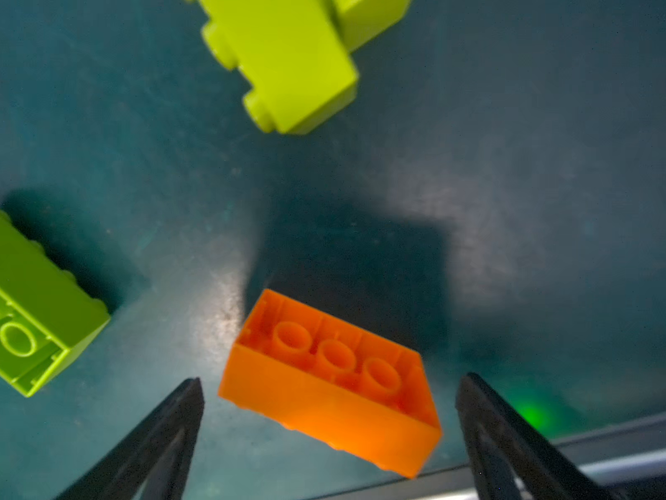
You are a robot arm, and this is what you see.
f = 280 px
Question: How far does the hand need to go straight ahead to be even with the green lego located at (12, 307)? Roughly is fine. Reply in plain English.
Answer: Close to 2 cm.

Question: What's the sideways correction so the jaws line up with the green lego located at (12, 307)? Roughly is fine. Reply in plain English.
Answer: Just about 11 cm to the left.

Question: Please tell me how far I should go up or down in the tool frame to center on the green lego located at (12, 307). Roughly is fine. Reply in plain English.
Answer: The green lego located at (12, 307) is 2 cm up.

